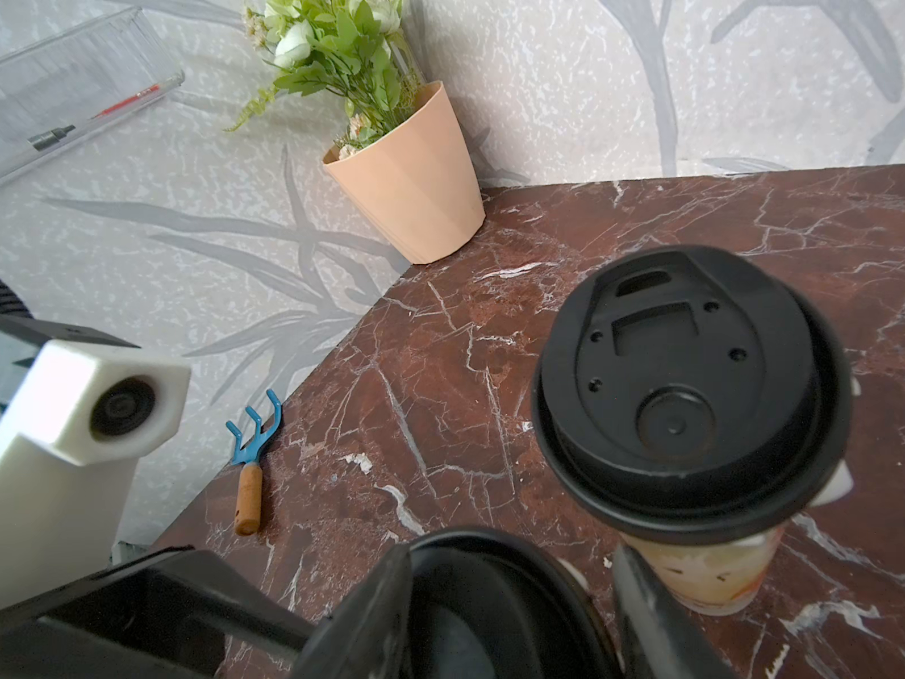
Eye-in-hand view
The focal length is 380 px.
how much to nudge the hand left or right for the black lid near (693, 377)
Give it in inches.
right: 1.9 inches
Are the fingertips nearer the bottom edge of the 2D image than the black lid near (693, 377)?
yes
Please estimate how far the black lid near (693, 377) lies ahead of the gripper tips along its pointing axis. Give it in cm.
2.5 centimetres
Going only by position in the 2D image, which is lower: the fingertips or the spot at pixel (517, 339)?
the fingertips
